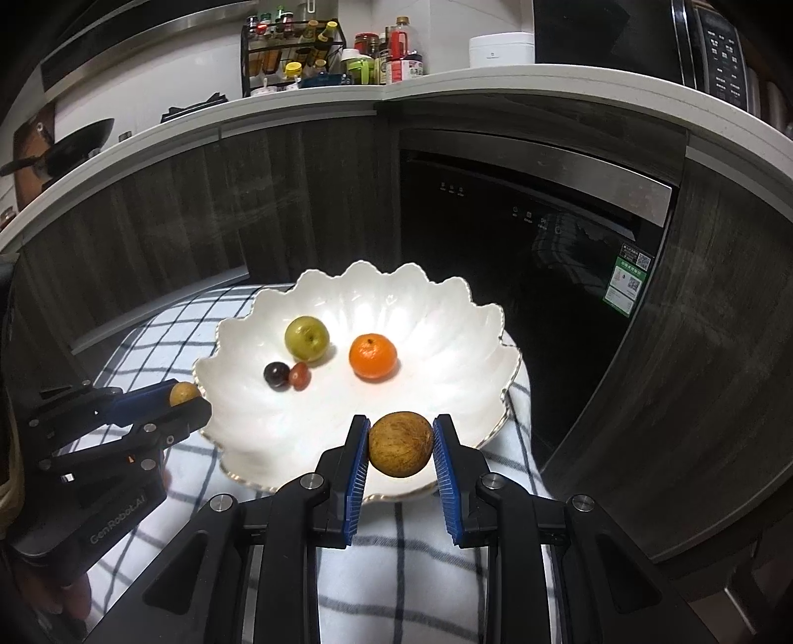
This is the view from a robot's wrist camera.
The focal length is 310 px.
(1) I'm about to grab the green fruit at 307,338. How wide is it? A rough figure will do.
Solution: around 2 inches
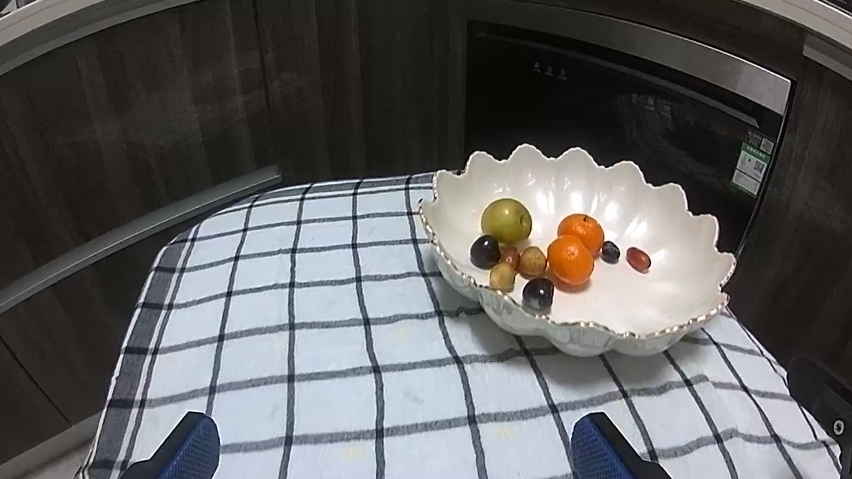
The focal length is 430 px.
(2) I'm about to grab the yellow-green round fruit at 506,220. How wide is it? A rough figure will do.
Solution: around 2 inches
